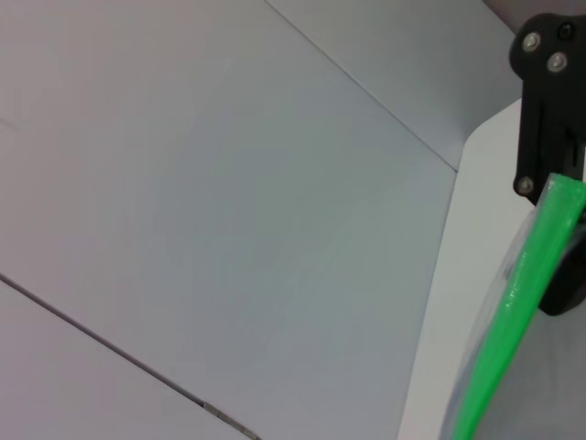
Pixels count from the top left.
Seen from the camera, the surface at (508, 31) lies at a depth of 79.5 centimetres.
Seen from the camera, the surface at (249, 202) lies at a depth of 44.8 centimetres.
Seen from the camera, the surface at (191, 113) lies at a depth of 44.8 centimetres.
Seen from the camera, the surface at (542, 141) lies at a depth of 9.9 centimetres.
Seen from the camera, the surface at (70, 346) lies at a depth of 33.9 centimetres.
